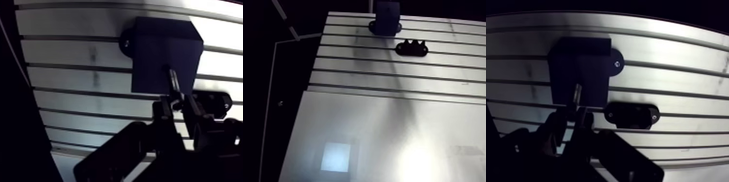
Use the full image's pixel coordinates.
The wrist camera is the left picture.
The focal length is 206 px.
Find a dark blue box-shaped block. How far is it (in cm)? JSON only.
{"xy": [165, 50], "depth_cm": 21.5}
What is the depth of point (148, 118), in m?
0.373
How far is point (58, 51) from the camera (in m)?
0.295
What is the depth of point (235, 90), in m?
0.330
